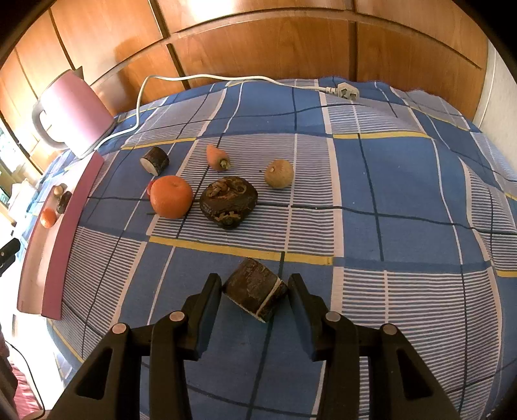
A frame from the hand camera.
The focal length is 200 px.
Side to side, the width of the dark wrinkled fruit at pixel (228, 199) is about 43 mm.
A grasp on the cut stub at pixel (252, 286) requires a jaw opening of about 30 mm.
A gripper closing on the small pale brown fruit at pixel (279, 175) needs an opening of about 25 mm.
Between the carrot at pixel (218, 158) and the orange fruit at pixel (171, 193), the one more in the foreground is the orange fruit.
